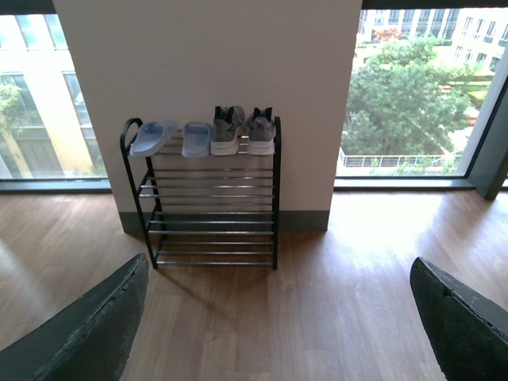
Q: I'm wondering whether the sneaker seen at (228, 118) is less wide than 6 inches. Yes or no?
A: yes
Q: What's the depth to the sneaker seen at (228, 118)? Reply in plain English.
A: The distance from the camera to the sneaker seen at (228, 118) is 0.945 metres.
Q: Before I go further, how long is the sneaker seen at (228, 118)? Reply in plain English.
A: Along its longest axis, the sneaker seen at (228, 118) measures 0.146 metres.
